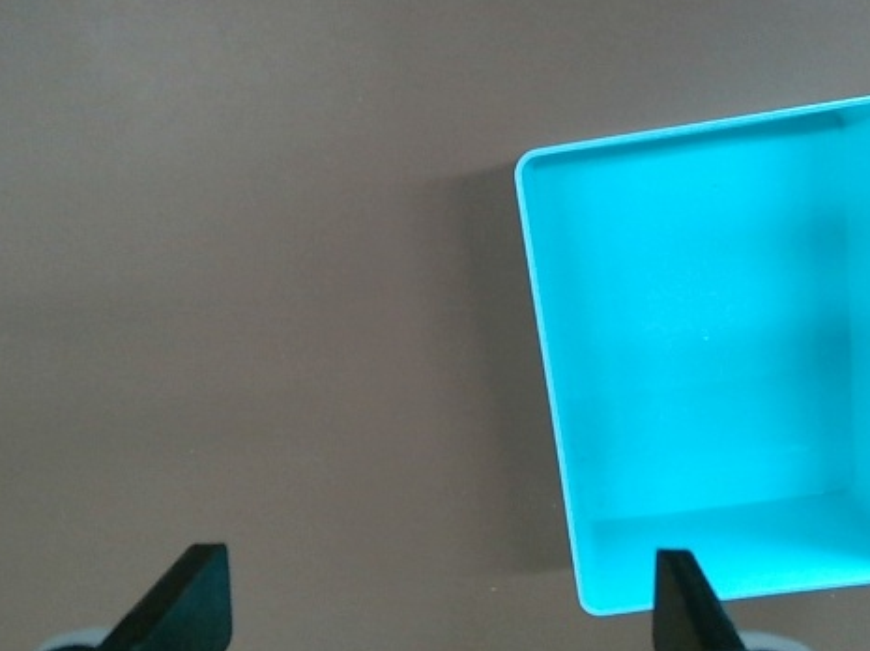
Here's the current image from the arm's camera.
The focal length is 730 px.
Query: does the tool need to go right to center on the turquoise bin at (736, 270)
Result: Yep
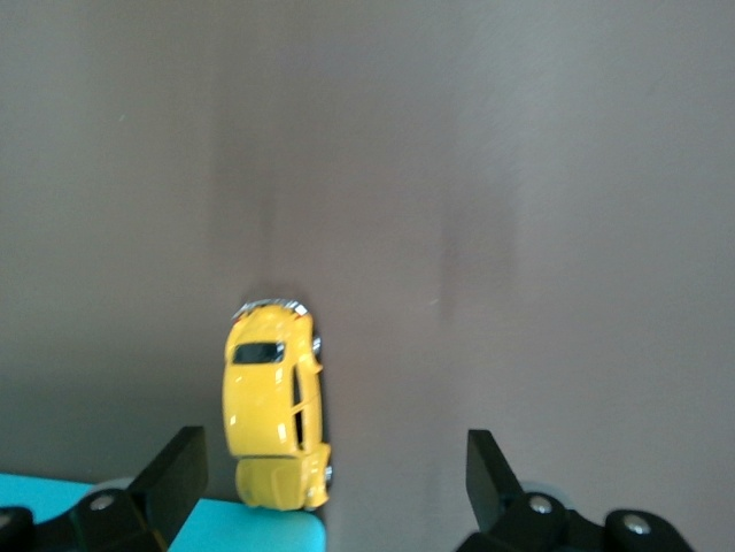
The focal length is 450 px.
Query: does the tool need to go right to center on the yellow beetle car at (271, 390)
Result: Nope
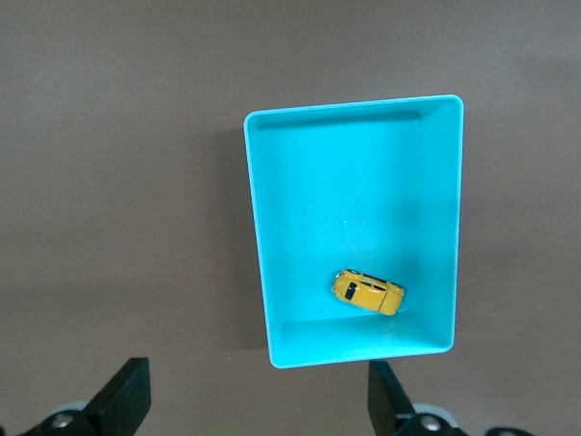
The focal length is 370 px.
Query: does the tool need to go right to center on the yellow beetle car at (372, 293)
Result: Yep
